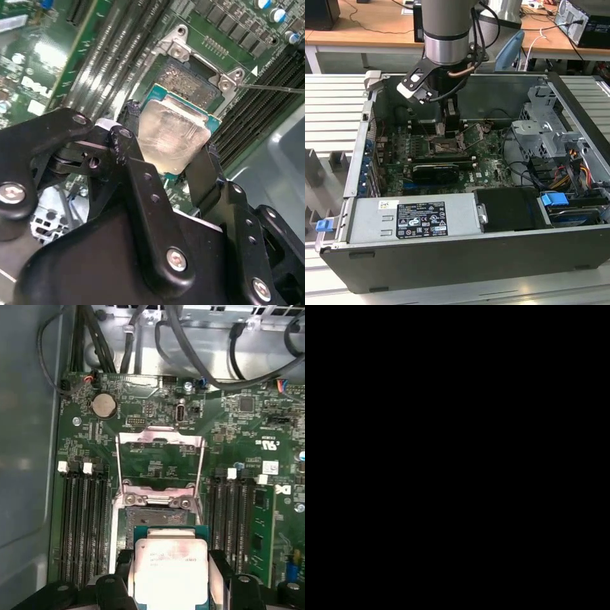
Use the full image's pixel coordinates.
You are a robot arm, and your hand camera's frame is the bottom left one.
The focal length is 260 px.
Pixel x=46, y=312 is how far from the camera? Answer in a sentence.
Pixel x=46, y=312 sits 20.0 cm from the camera.
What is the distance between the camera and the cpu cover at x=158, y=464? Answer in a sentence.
Seen from the camera, the cpu cover at x=158, y=464 lies at a depth of 22.3 cm.
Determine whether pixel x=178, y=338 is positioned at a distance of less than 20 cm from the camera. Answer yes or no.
yes
